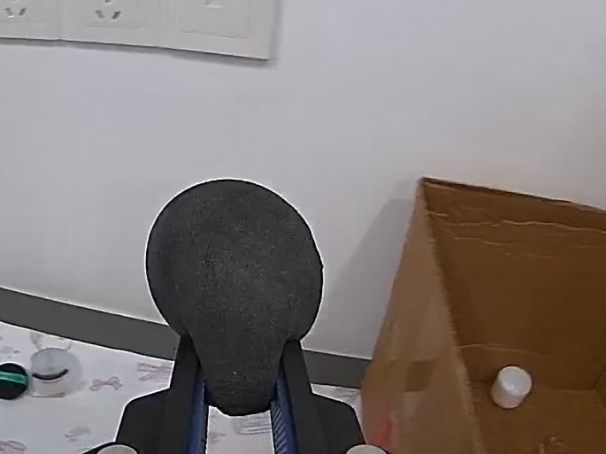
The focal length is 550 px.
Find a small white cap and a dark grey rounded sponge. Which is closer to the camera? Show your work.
Small white cap: pixel (512, 383), depth ≈ 44.8 cm
Dark grey rounded sponge: pixel (232, 256), depth ≈ 11.7 cm
Comparison: 11.7 < 44.8
Closer: dark grey rounded sponge
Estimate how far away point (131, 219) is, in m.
0.501
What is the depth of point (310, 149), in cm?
43.1
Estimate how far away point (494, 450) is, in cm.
41.5
